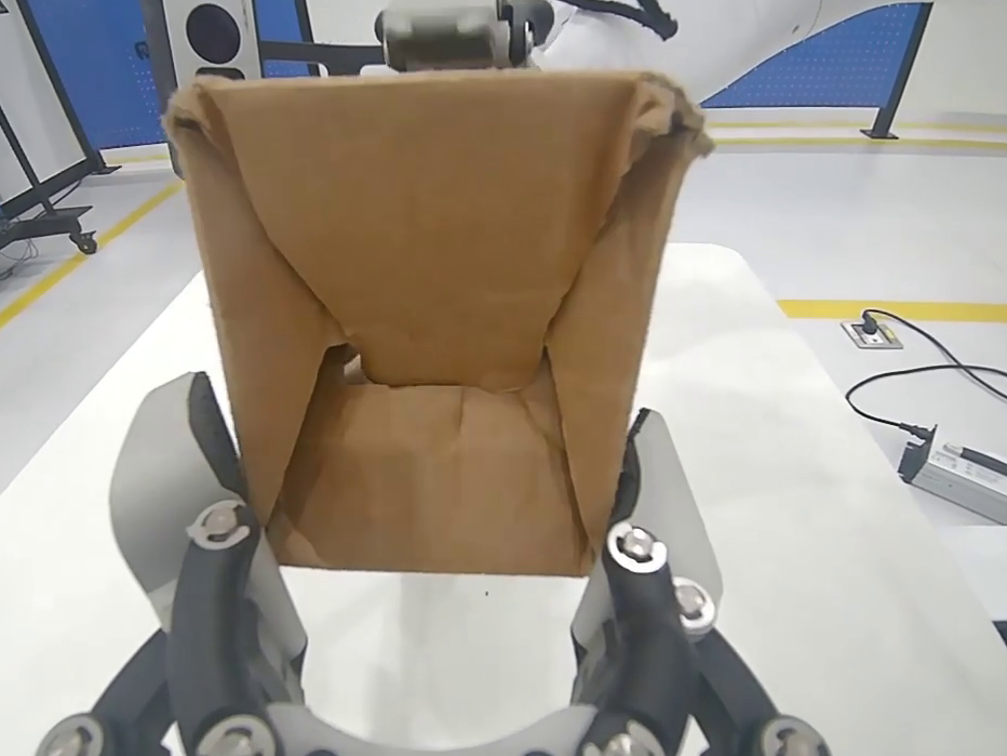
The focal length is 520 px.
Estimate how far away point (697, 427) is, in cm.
36.3
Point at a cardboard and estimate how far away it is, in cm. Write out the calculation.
Position in the image: (431, 262)
Edge pixels: (434, 571), (439, 72)
Span in the image = √((439 - 434)² + (571 - 72)²) = 499 px
True span ≈ 8.9 cm
Distance = focal length · true span / span in the image = 520 · 8.9 / 499 = 9.3 cm
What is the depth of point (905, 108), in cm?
248.1
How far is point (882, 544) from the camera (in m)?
0.285
